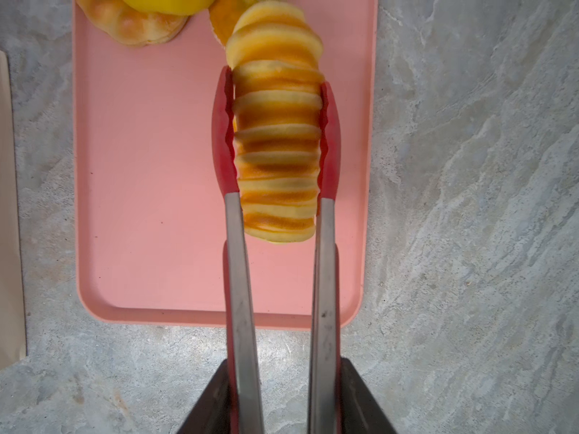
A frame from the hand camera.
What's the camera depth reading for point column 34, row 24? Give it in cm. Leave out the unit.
23.8

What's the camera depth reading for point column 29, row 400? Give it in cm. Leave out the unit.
23.2

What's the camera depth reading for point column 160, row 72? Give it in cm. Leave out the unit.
23.4

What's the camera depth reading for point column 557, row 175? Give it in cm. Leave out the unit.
24.0

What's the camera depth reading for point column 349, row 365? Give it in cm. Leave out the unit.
8.2

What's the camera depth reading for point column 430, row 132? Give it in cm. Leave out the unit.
24.0

